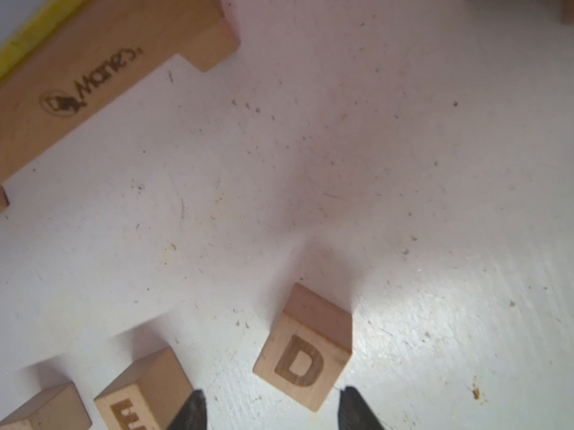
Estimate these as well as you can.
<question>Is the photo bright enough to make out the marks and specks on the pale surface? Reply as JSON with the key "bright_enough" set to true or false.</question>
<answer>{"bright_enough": true}</answer>
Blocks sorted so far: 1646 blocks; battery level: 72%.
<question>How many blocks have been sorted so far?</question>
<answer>1646 blocks</answer>
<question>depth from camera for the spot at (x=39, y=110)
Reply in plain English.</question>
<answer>Maybe 10.1 centimetres.</answer>
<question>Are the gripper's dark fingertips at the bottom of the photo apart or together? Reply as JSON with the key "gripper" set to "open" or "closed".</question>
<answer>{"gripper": "open"}</answer>
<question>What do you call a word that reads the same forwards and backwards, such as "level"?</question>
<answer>A word that reads the same both ways is called a palindrome.</answer>
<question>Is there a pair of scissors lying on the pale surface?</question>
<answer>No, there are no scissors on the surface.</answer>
